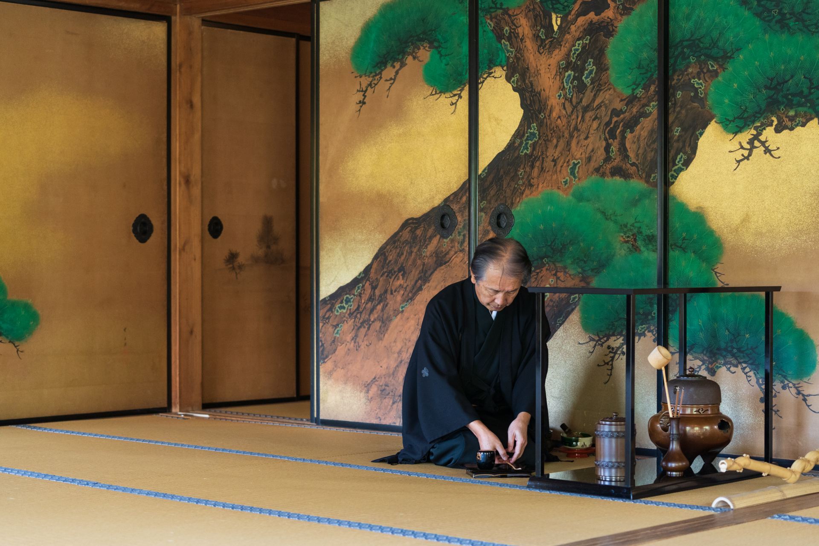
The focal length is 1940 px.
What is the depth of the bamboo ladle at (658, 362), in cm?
660.9
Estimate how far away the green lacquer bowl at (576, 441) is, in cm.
795.0
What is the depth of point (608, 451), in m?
6.339
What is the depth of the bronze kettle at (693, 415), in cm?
666.5
